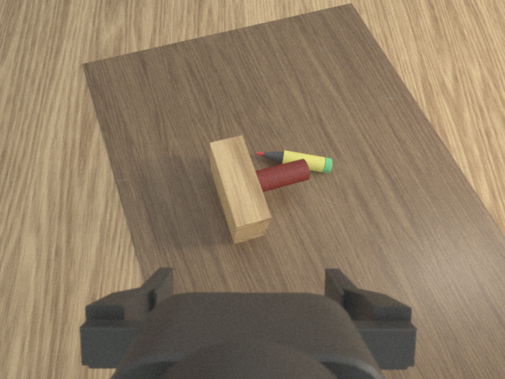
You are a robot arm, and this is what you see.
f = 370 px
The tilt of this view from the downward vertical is 24 degrees.
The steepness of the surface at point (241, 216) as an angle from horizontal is 0 degrees.
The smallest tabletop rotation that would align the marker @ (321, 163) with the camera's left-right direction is 8 degrees.
